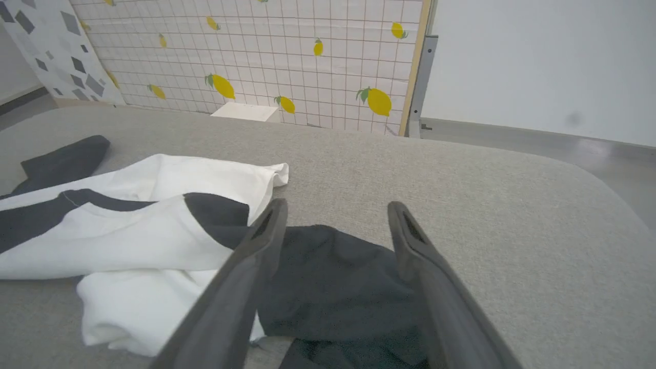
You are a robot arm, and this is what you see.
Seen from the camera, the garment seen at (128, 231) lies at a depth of 19 cm.
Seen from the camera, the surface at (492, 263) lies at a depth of 22 cm.
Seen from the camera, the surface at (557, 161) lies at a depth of 34 cm.
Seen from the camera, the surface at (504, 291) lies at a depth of 20 cm.
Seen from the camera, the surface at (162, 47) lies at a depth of 87 cm.
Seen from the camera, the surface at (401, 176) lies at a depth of 30 cm.
